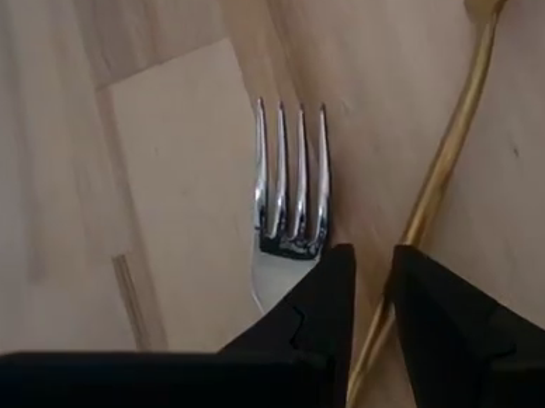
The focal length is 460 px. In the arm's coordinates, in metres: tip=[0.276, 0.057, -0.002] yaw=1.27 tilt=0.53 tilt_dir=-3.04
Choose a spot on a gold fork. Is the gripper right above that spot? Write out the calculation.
Gold fork: pixel (451, 145)
Where the gripper would land: (387, 268)
Error right in the picture ≈ 0.017 m
Error up in the picture ≈ 0.032 m
Picture right, in the arm's axes = (cos(yaw), sin(yaw)) = (cos(1.27), sin(1.27)) = (0.296, 0.955)
Picture up, in the arm's axes = (-sin(yaw), cos(yaw)) = (-0.955, 0.296)
Move = error right * picture right + error up * picture up = 0.017 * (0.296, 0.955) + 0.032 * (-0.955, 0.296) = (-0.026, 0.026) m
New position = tip + move = (0.276, 0.057) + (-0.026, 0.026) = (0.250, 0.083) m
Length of the move = sqrt((-0.026)^2 + 0.026^2) = 0.037 m
Lined up (within 0.02 m)? 0.037 >= 0.02, so no
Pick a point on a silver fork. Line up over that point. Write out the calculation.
Silver fork: pixel (290, 246)
Where the gripper would land: (387, 268)
Error right in the picture ≈ -0.027 m
Error up in the picture ≈ 0.006 m
Picture right, in the arm's axes = (cos(yaw), sin(yaw)) = (cos(1.27), sin(1.27)) = (0.296, 0.955)
Picture up, in the arm's axes = (-sin(yaw), cos(yaw)) = (-0.955, 0.296)
Move = error right * picture right + error up * picture up = -0.027 * (0.296, 0.955) + 0.006 * (-0.955, 0.296) = (-0.014, -0.024) m
New position = tip + move = (0.276, 0.057) + (-0.014, -0.024) = (0.262, 0.033) m
Length of the move = sqrt((-0.014)^2 + (-0.024)^2) = 0.028 m
Lined up before the move (within 0.02 m)? 0.028 >= 0.02, so no
